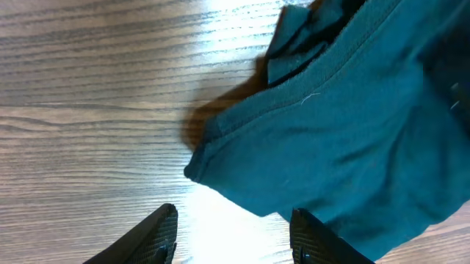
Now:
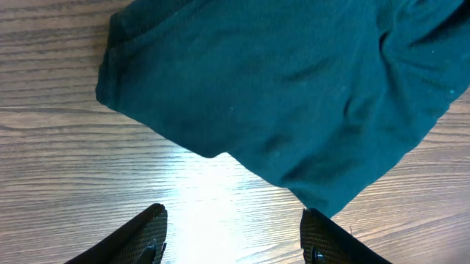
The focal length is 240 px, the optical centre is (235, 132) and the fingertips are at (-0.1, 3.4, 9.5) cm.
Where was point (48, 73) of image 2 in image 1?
[84, 71]
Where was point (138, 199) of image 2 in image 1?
[164, 194]
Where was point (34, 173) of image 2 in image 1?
[69, 166]
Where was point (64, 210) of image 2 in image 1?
[95, 203]
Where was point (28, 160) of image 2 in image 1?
[63, 153]
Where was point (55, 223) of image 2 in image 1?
[87, 214]
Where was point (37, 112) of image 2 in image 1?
[73, 108]
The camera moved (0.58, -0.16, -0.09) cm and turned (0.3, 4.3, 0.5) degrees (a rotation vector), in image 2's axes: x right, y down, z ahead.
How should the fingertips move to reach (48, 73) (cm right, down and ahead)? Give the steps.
In image 1: (84, 71)
Lens distortion: small
Corrected for the turn = (84, 71) rotated by (-0.3, -4.3, -0.5) degrees = (57, 71)
Parallax in x = 57 - 48 = 9 px, too small to triangulate
Estimated depth ≈ 14.0 cm
Right of the camera ≈ -11.1 cm
Down from the camera ≈ -3.5 cm
From the fingertips = (right, down, depth) - fingertips = (-11.1, -3.5, 14.0) - (-0.1, 3.4, 9.5) = (-11.0, -6.9, 4.5) cm
Would the fingertips close on that exact spot? no
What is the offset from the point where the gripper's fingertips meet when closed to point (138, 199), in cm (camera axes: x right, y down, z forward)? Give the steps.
In image 1: (164, 194)
Lens distortion: small
Corrected for the turn = (164, 194) rotated by (-0.3, -4.3, -0.5) degrees = (144, 198)
Parallax in x = 144 - 138 = 6 px, too small to triangulate
Estimated depth ≈ 19.3 cm
Right of the camera = (x - centre x) · depth / focal length = (138 - 235) · 19.3 / 240 = -7.8 cm
Down from the camera = (y - centre y) · depth / focal length = (199 - 132) · 19.3 / 240 = 5.4 cm
From the fingertips = (right, down, depth) - fingertips = (-7.8, 5.4, 19.3) - (-0.1, 3.4, 9.5) = (-7.7, 2.0, 9.8) cm
Would the fingertips close on that exact spot? no
